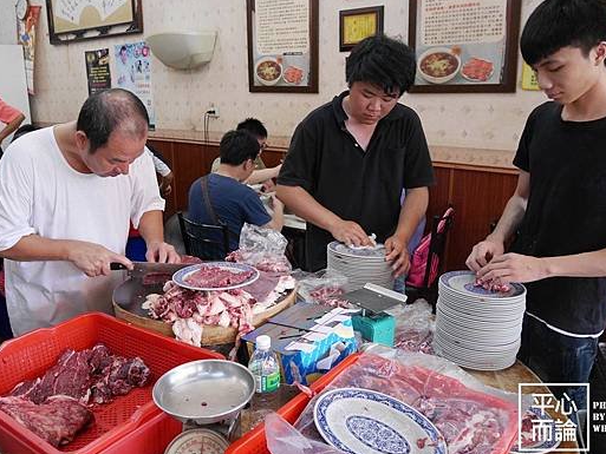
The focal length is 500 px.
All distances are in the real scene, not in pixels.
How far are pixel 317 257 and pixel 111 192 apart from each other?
3.12 feet

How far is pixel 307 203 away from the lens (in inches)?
83.7

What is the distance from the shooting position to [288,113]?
4.57 meters

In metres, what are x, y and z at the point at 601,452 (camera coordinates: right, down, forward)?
(1.13, 0.85, 1.92)

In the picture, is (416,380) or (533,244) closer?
(416,380)

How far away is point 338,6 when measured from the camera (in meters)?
4.03

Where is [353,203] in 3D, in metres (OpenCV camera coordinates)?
(0.22, -0.10, 2.19)

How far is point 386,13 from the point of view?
3.77 metres

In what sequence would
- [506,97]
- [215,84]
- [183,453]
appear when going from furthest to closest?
[215,84] > [506,97] > [183,453]

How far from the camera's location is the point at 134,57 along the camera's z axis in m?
5.69

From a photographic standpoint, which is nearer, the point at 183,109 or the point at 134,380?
the point at 134,380

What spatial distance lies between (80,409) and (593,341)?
1.60 m

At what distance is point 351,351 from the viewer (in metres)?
1.27

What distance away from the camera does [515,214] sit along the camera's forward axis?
6.30 ft

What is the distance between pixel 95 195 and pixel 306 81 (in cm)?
292

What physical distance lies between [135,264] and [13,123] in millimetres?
4801

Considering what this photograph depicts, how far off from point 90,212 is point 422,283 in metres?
2.15

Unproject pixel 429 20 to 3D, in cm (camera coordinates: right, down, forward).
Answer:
(90, -147, 355)

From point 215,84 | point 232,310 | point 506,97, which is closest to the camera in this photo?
point 232,310

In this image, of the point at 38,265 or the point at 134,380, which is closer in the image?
the point at 134,380

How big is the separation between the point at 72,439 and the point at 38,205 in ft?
2.94

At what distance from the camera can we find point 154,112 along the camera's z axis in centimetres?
576

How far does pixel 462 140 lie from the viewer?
11.9 feet
